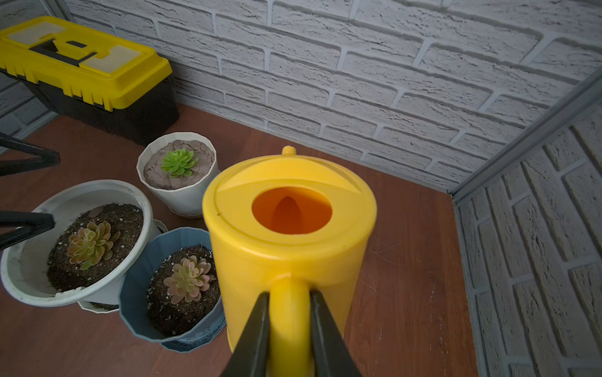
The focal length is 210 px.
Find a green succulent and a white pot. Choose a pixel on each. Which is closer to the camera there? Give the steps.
Green succulent: pixel (176, 164), depth ≈ 39.1 cm
White pot: pixel (84, 198), depth ≈ 34.0 cm
Compare the depths: 34.0 < 39.1
Closer: white pot
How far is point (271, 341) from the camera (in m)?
0.06
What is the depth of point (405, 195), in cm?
57.0
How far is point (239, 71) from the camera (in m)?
0.57
